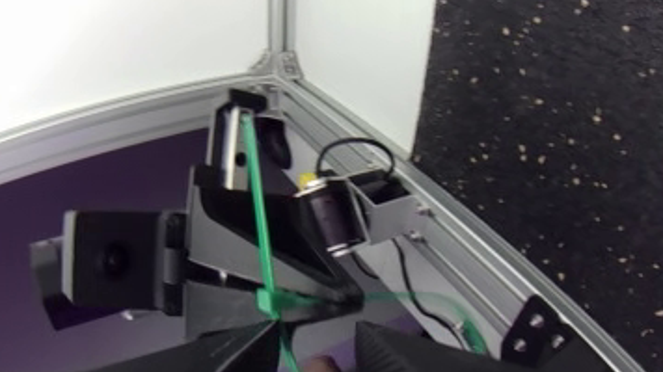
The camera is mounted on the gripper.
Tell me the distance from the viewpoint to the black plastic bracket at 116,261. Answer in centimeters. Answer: 17.6cm.
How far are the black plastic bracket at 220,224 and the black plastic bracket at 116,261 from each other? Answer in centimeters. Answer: 6.4cm.
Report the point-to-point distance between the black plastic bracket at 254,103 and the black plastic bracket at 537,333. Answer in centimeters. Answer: 31.7cm.
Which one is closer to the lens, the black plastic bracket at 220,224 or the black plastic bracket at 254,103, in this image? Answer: The black plastic bracket at 220,224.
